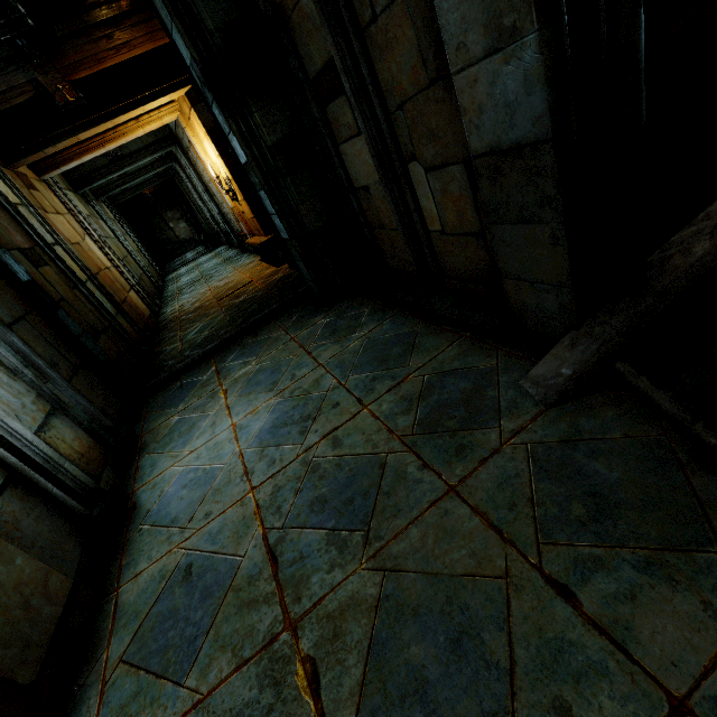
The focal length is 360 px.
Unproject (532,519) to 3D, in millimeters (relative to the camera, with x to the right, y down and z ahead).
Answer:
(726, 670, 1494)

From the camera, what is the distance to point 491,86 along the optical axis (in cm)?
154

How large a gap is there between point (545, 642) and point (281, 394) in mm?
2489

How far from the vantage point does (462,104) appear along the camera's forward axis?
172cm

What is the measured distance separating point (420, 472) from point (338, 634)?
0.80 m

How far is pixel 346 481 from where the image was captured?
6.84ft

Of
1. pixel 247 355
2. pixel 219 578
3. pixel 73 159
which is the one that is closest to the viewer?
pixel 219 578

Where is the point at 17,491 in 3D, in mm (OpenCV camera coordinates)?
(-2000, 778, 2102)

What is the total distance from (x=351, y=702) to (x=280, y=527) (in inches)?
35.5

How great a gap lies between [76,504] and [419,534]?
7.53ft

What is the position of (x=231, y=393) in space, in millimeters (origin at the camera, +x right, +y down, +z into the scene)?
(-1301, 361, 3668)

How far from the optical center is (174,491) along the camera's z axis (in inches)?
108

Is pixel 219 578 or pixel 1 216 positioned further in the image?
pixel 1 216

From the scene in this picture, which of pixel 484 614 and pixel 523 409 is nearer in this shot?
pixel 484 614

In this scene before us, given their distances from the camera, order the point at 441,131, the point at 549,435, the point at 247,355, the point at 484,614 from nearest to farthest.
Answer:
the point at 484,614, the point at 549,435, the point at 441,131, the point at 247,355

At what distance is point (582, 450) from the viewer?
1638 mm

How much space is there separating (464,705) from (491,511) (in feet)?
2.20

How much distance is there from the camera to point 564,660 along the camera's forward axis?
1.12 meters

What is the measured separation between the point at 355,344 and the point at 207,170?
27.8 feet

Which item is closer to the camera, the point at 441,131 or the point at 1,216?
the point at 441,131

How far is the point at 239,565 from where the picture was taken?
6.35ft

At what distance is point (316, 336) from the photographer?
12.8 ft

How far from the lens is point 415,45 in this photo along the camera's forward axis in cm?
198
